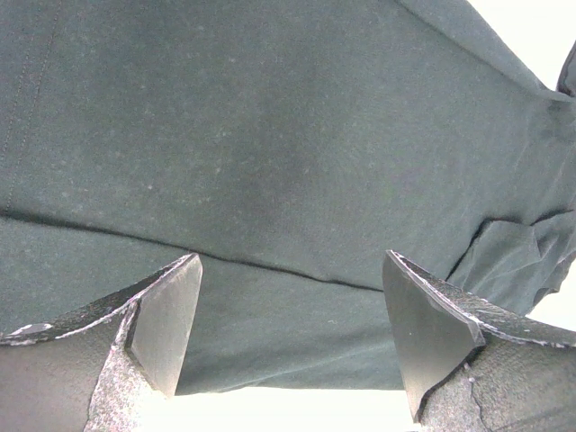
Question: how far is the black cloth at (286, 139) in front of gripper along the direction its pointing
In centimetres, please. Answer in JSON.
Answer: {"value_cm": 11.6}

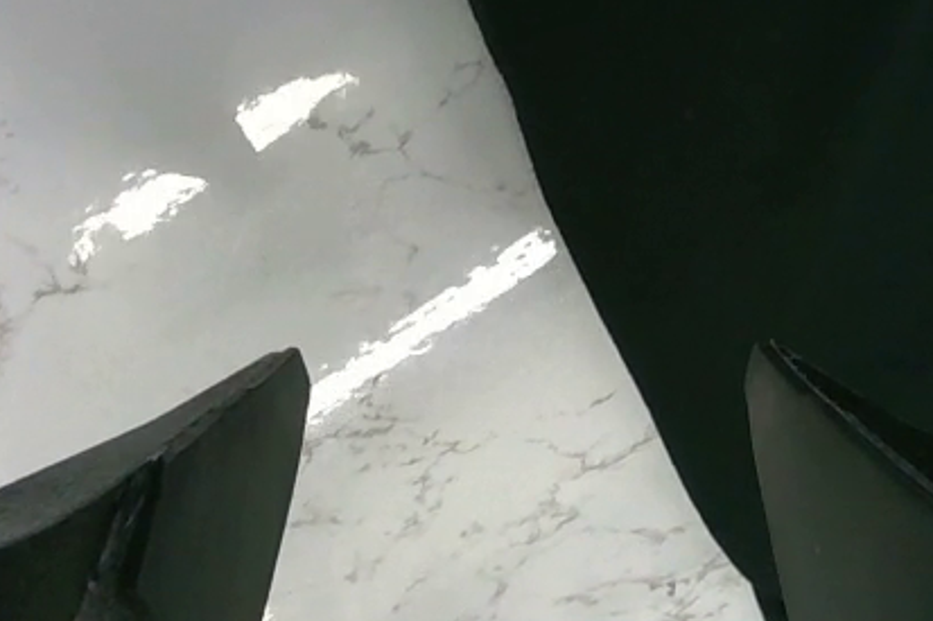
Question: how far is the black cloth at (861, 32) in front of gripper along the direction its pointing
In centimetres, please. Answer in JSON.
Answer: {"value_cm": 7.9}

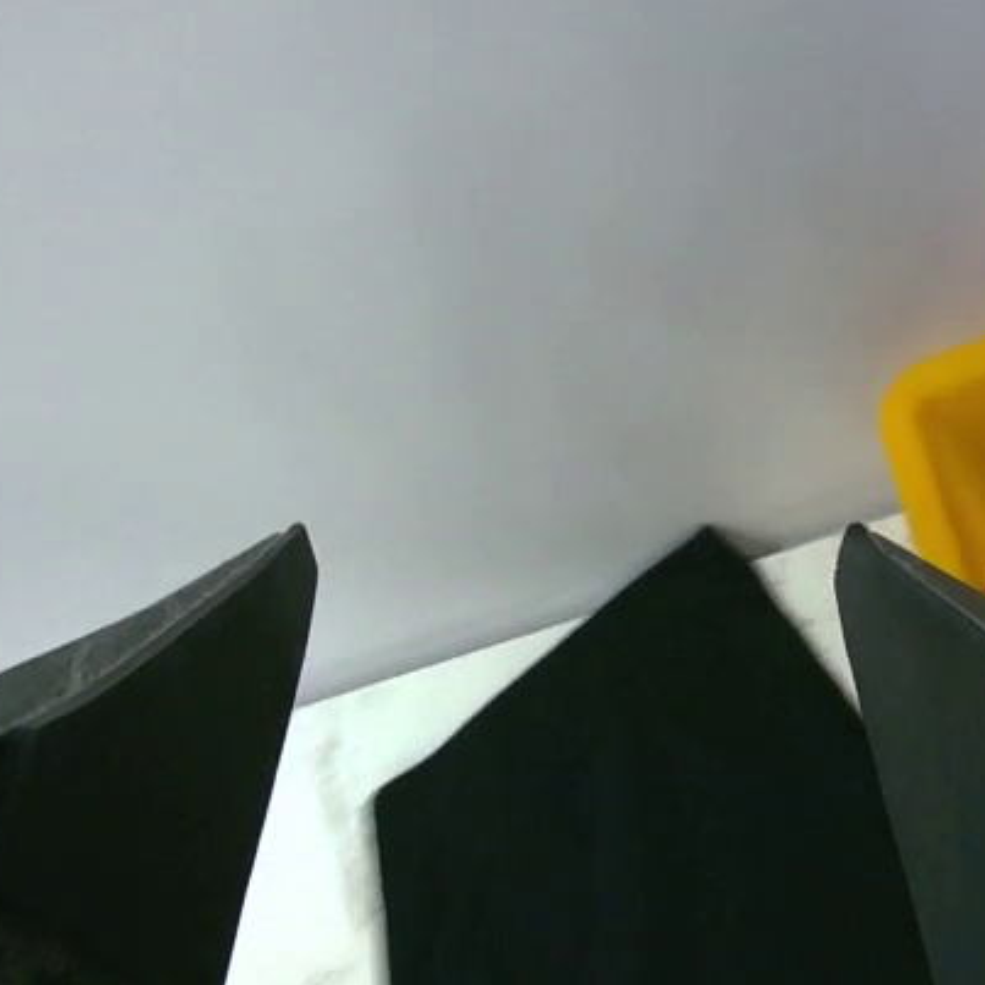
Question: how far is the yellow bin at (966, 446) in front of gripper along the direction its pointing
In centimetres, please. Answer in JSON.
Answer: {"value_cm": 11.3}

